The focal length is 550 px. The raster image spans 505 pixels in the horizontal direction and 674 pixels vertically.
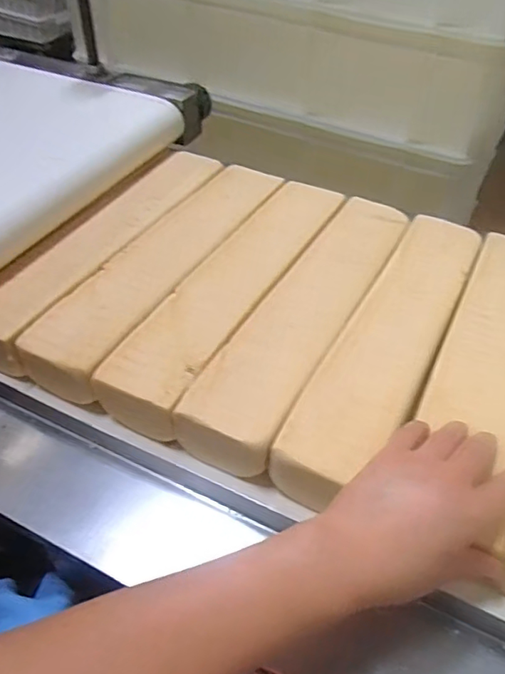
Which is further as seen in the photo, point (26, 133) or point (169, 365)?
point (26, 133)

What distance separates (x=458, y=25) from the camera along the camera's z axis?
62.1 centimetres

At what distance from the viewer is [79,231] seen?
1.882 feet

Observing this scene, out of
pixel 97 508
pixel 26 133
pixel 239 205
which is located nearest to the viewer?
pixel 97 508

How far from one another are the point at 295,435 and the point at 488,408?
152 millimetres

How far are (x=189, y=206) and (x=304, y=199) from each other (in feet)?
0.432

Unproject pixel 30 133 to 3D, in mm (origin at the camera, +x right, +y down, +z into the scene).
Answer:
(-486, -445, 1213)

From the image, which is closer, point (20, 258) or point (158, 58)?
point (20, 258)

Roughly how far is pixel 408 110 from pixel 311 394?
457mm

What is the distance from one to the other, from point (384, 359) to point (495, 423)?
3.76 inches

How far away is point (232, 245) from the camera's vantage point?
1.845 ft

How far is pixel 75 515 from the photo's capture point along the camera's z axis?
1.319ft

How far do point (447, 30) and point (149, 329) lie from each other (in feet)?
1.601

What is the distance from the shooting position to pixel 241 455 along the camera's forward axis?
0.408 meters

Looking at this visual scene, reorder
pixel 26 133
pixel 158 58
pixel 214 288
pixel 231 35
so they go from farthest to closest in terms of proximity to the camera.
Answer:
pixel 26 133 → pixel 158 58 → pixel 231 35 → pixel 214 288

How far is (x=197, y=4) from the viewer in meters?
0.773

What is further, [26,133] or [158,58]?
[26,133]

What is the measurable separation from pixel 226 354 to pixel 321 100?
484mm

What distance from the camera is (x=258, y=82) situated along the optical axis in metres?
0.797

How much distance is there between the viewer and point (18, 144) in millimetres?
1202

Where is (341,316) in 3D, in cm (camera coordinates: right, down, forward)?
(7.8, -1.8, 48.4)

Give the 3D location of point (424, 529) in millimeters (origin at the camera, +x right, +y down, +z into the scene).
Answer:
(93, 104, 297)

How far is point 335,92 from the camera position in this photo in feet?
2.475
